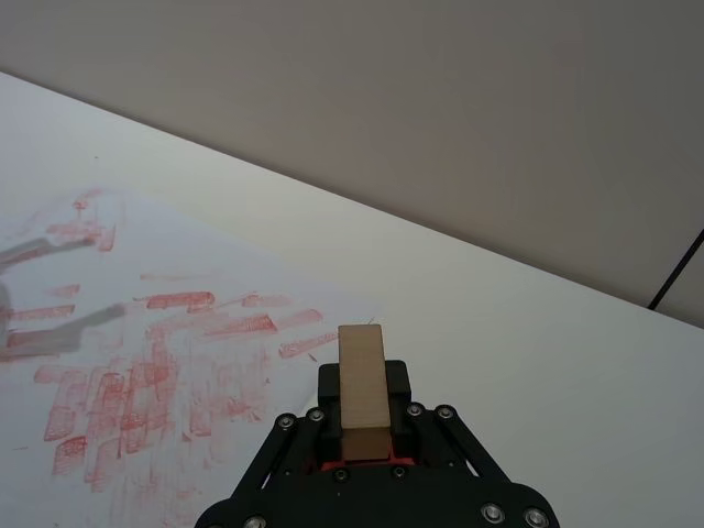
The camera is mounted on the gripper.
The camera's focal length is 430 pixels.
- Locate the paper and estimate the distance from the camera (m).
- (166, 364), 0.24 meters
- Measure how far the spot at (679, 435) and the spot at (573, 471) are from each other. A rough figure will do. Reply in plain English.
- The direct distance between the spot at (679, 435) and the spot at (573, 471) works out to 0.08 meters.
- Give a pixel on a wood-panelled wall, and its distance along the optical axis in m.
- There isn't a wood-panelled wall in this view.
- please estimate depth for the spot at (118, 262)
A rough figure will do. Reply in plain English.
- The camera's distance to the spot at (118, 262) comes out to 0.30 meters.
